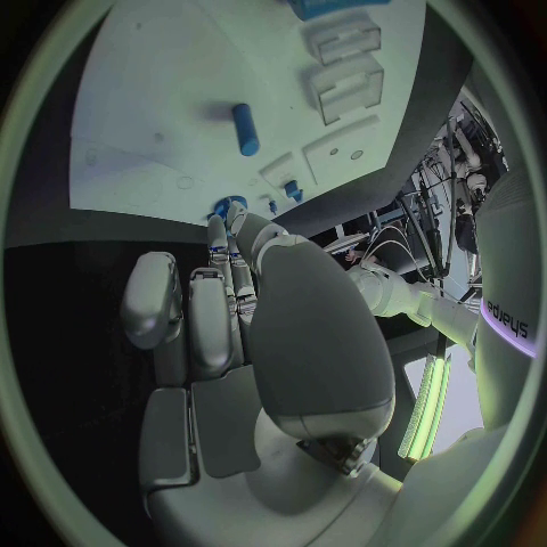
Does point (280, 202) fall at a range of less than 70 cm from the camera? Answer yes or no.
Yes

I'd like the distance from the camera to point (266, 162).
19.3 cm

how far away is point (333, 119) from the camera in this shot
12.0 cm

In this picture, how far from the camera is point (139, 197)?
15.4 cm

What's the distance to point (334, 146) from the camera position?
17.6 cm

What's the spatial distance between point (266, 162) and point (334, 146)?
9.7 cm

